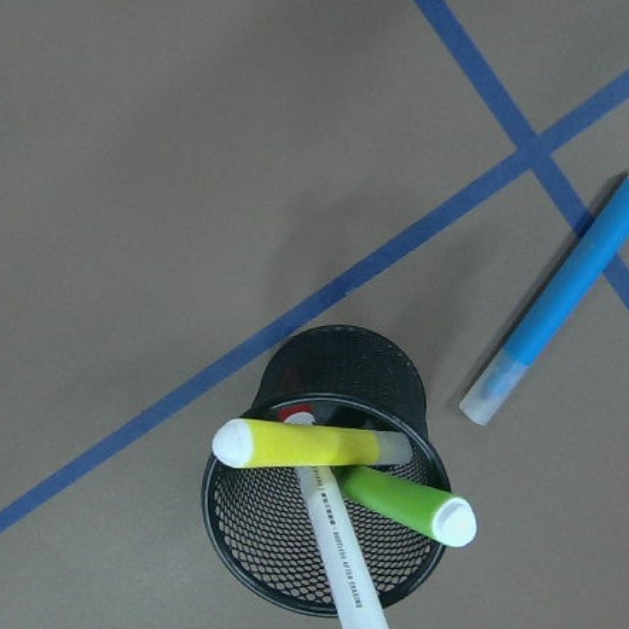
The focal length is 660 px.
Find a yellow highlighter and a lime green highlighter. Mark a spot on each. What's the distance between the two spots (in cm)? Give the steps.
Yellow highlighter: pixel (306, 444), depth ≈ 24.0 cm
Lime green highlighter: pixel (397, 498), depth ≈ 23.0 cm
Offset in the image plane ≈ 3.6 cm
Depth offset = 24.0 − 23.0 = 1.0 cm
Distance = √(offset in the image plane² + depth offset²) = √(3.6² + 1.0²) = 3.7 cm
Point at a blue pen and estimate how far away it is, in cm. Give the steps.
Position in the image: (561, 295)
Edges: (547, 285), (575, 306)
Span in the image = √((575 − 547)² + (306 − 285)²) = 35 px
Real span ≈ 1.5 cm
Distance = focal length × real span ÷ span in the image = 660 × 1.5 ÷ 35 = 28.3 cm
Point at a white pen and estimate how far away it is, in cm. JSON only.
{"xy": [337, 550], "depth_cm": 23.2}
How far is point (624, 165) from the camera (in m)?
0.29
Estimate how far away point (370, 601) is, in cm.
21.7
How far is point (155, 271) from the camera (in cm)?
32.2
